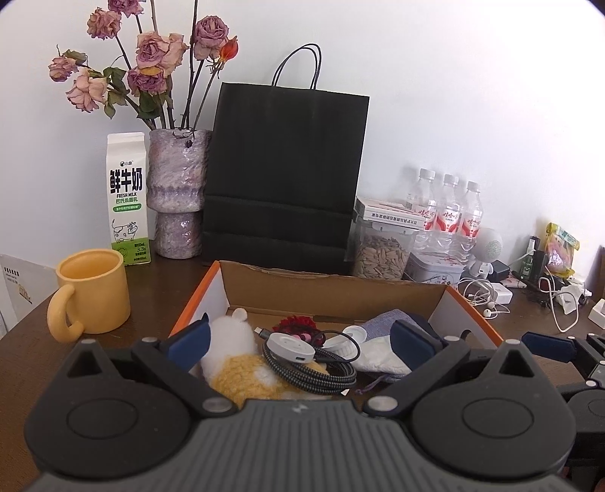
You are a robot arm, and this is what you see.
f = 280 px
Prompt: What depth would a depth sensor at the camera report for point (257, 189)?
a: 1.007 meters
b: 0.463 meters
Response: b

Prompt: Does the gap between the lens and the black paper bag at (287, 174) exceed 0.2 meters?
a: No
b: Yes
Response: b

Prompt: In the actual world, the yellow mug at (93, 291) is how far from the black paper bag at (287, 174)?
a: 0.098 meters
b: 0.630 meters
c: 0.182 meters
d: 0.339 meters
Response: d

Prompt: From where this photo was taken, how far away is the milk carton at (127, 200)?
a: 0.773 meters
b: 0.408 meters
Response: b

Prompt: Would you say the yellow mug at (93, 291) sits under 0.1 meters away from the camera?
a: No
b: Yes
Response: a

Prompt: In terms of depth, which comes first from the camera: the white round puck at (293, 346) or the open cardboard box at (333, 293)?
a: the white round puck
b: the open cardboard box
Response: a

